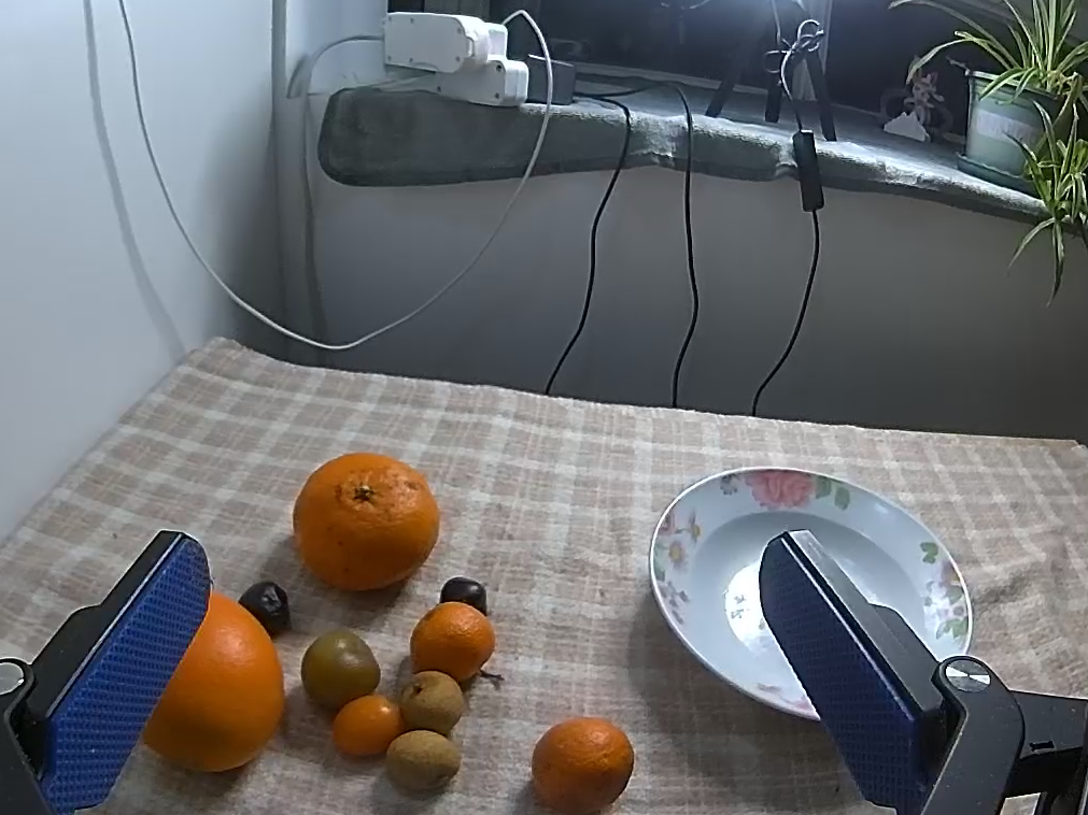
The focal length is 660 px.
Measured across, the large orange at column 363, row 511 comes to 7.1 cm.
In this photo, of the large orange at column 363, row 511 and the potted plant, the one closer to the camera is the large orange.
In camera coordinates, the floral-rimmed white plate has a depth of 33.2 cm.
